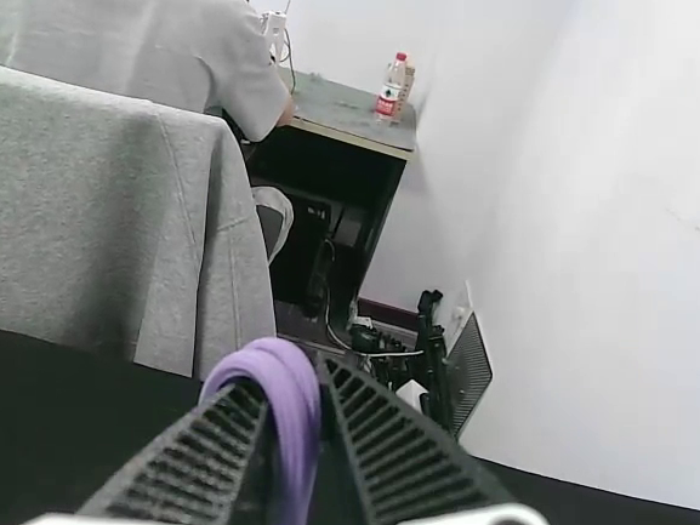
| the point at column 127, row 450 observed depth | 48.2 cm. |
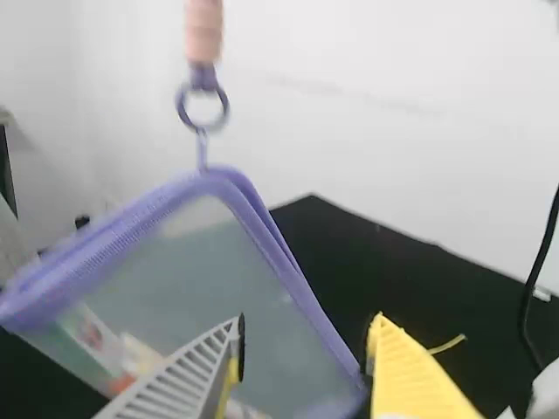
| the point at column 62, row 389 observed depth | 39.0 cm. |
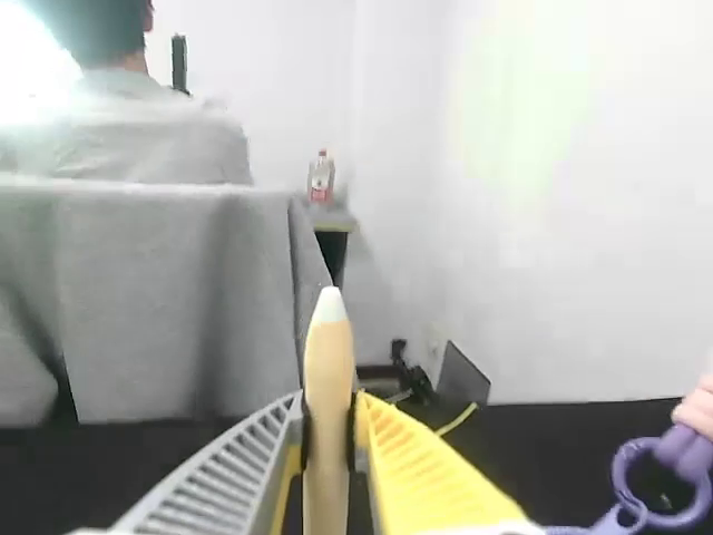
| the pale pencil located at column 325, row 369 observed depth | 12.5 cm. |
